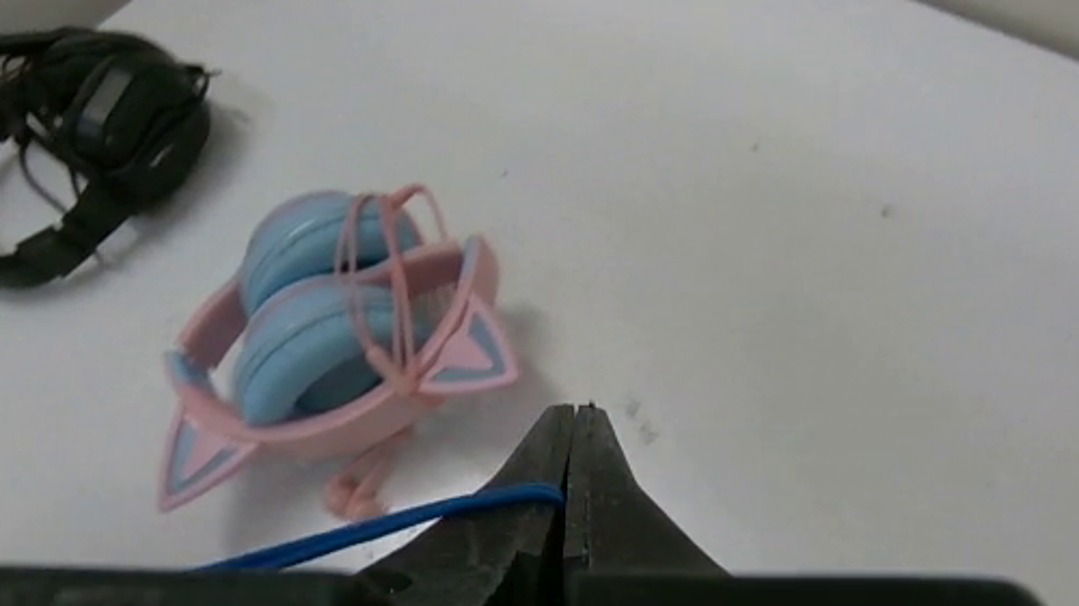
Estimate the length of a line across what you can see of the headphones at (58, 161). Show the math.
Actual span ≈ 15.9 cm
Opposite edges: (28, 286), (91, 30)
Span in pixels = sqrt((91 - 28)^2 + (286 - 30)^2) = 264 px
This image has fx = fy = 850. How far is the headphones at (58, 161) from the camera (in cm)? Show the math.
Distance = focal length * actual span / span in pixels = 850 * 15.9 / 264 = 51.2 cm
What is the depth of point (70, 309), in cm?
49.3
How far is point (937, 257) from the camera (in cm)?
41.5
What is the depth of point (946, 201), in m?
0.430
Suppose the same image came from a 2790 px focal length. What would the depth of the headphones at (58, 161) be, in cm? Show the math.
Distance = focal length * actual span / span in pixels = 2790 * 15.9 / 264 = 168.0 cm
